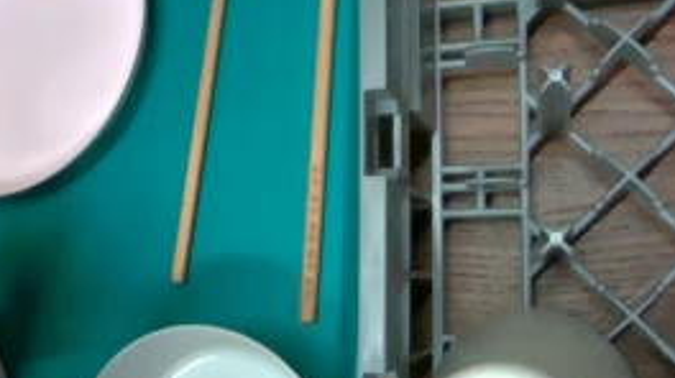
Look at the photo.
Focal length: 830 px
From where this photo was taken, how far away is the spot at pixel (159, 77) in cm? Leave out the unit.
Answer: 41.5
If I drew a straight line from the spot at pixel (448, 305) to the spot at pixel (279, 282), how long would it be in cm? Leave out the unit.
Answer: 7.7
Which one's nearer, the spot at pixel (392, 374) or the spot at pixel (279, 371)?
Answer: spot at pixel (392, 374)
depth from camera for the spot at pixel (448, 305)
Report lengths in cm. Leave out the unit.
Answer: 36.7
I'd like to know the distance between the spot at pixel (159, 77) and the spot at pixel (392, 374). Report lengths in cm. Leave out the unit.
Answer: 21.1
